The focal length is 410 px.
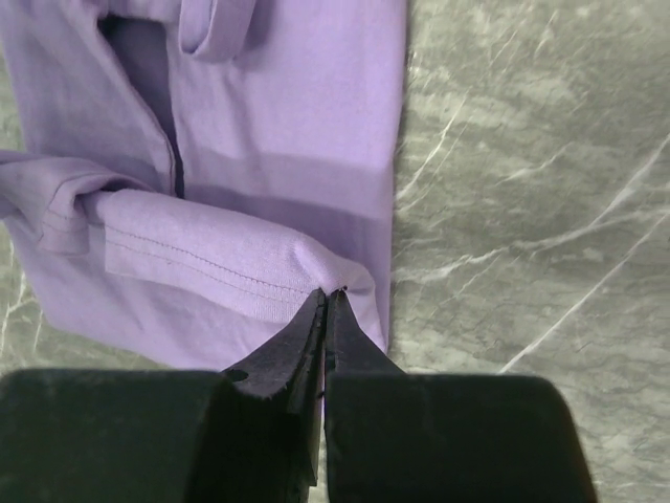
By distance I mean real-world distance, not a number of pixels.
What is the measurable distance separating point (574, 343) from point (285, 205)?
0.159m

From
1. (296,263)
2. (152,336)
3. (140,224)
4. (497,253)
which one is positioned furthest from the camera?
(152,336)

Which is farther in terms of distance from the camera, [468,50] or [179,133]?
[179,133]

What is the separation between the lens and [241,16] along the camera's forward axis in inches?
6.69

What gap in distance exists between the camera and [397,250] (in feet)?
0.688

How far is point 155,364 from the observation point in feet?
0.944

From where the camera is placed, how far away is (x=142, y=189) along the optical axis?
20.7cm

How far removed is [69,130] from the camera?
0.754 ft

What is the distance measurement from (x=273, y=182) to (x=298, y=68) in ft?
0.184

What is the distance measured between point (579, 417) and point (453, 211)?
129mm

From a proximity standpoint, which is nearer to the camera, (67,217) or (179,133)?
(67,217)

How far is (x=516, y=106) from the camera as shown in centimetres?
17.3

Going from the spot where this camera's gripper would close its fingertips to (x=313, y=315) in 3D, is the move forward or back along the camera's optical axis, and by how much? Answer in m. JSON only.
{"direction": "back", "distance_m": 0.033}

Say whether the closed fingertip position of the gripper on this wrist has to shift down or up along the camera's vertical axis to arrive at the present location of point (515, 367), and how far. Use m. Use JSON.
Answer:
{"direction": "down", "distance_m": 0.043}

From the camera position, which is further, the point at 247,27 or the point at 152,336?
the point at 152,336

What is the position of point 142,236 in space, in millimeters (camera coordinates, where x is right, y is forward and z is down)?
(-85, 174, -6)

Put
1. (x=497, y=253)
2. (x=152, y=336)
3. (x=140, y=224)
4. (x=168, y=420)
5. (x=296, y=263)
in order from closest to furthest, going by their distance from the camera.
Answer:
(x=168, y=420) < (x=296, y=263) < (x=140, y=224) < (x=497, y=253) < (x=152, y=336)

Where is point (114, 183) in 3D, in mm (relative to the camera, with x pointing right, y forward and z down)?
(-109, 195, -31)

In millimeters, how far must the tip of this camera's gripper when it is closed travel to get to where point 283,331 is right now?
47

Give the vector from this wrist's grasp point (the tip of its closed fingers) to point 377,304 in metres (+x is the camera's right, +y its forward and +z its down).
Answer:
(0.023, 0.067, 0.010)

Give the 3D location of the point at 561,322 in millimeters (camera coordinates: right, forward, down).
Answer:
(106, 199, 35)

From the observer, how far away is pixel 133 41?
0.202 metres

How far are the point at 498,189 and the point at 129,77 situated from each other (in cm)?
19.2

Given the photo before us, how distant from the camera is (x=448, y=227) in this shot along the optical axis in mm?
199

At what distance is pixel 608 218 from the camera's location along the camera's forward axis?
0.583 ft

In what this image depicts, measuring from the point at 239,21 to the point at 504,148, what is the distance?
0.411 ft

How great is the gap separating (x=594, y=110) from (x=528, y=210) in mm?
47
